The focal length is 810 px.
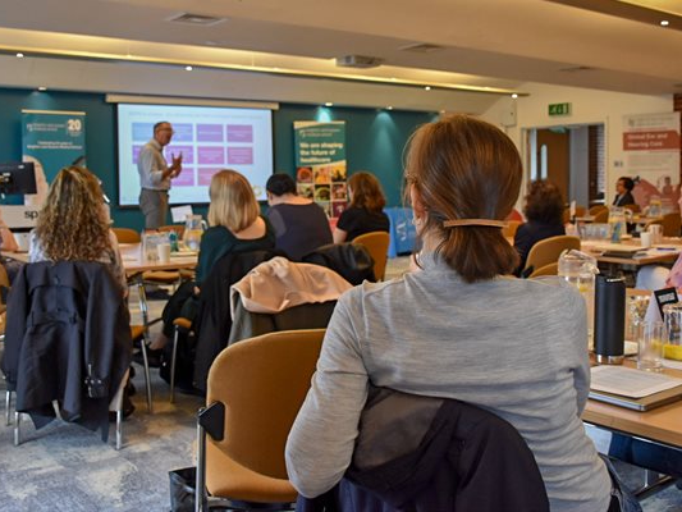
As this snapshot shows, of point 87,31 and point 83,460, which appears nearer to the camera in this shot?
point 83,460

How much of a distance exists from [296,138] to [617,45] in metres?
5.16

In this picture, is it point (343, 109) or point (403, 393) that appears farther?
point (343, 109)

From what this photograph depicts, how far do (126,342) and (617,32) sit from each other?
6.99 metres

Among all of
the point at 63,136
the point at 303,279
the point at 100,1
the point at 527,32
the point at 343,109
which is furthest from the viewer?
the point at 343,109

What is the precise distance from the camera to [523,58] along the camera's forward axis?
8436 mm

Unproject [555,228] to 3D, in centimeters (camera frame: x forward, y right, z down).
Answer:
(534, 142, -18)

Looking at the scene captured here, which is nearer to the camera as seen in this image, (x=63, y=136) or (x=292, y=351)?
(x=292, y=351)

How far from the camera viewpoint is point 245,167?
12012mm

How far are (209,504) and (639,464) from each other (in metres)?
1.16

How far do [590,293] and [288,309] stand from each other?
52.1 inches

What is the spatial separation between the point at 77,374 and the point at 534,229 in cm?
304

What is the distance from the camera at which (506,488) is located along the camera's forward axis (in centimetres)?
125

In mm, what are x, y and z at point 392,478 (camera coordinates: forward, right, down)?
(1260, 80, 345)

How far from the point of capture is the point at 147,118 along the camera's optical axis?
11.1 meters

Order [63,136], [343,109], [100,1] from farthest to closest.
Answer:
[343,109] → [63,136] → [100,1]

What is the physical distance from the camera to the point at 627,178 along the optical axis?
11.5 metres

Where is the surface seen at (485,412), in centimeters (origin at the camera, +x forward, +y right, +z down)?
(127, 23, 25)

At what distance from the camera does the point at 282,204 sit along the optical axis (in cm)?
548

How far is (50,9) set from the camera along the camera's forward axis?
5.91 metres

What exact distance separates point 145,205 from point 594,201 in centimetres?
973

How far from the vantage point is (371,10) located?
6892 millimetres

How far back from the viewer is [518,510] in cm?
126
